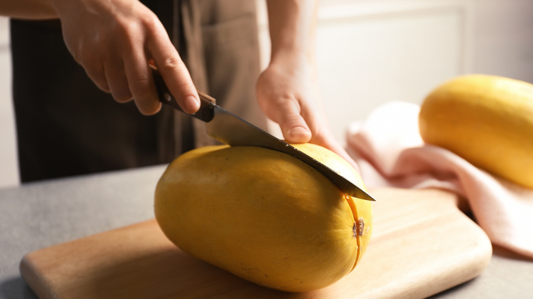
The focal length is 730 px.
the yellow squash at [265, 216] measured width (centimeters) = 12.3
